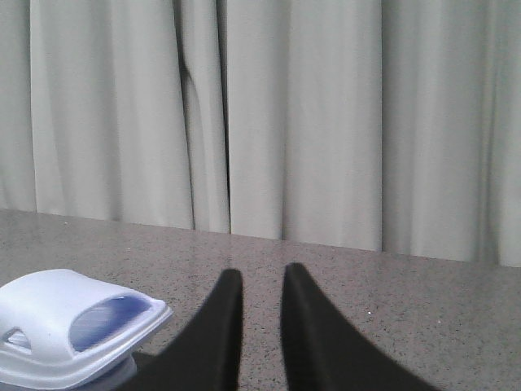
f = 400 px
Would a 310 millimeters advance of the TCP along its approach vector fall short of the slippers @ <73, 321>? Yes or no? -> No
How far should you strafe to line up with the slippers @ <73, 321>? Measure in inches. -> Left by 5.0 inches
